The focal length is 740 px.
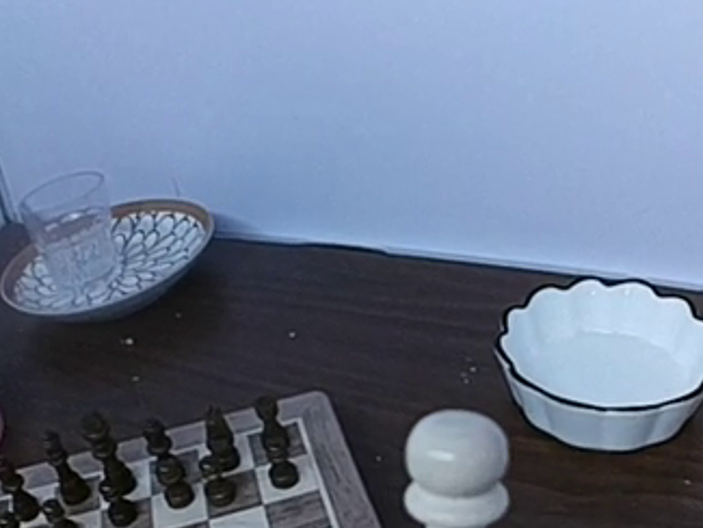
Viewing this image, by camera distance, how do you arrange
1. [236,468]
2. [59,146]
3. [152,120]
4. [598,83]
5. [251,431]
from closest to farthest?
[236,468] → [251,431] → [598,83] → [152,120] → [59,146]

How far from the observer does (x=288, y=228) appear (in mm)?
722

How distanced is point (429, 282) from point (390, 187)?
10.4cm

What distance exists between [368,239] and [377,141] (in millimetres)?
100

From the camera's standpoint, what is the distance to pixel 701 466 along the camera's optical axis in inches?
14.86

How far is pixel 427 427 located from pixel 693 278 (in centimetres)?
56.4

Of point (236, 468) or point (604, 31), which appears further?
point (604, 31)

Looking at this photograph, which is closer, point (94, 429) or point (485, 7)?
point (94, 429)

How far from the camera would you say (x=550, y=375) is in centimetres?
45.7

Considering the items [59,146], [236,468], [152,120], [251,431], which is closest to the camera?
[236,468]

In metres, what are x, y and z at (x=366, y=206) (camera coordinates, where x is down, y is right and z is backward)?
(-0.052, 0.014, -0.673)

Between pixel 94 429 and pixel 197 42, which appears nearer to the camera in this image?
pixel 94 429

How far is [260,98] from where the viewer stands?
66.9cm

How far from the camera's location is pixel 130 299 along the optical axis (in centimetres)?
57.1

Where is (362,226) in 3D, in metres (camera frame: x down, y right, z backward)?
(-0.035, 0.010, -0.686)

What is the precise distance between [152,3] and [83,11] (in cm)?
9.7

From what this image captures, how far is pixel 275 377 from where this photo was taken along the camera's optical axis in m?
0.509

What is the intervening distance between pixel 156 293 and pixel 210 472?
0.258m

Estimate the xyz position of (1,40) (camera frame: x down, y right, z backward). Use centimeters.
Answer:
(-26.8, -41.3, -77.5)

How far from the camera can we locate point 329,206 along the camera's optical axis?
2.267 ft

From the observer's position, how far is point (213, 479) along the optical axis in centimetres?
37.2

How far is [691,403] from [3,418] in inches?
18.75

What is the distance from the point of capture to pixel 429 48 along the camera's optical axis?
58.0cm
